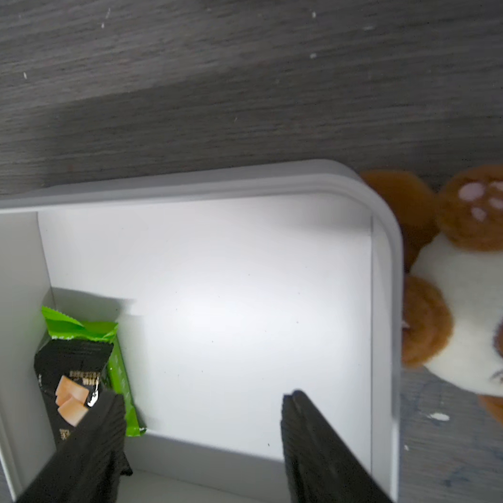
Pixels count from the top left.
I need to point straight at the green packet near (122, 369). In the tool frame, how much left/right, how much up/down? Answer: In the end effector's frame, pointing the fingers straight at the green packet near (122, 369) calls for a shift of 5.5 cm left and 7.1 cm down.
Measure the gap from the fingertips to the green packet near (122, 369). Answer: The Euclidean distance from the gripper fingertips to the green packet near (122, 369) is 11.5 cm.
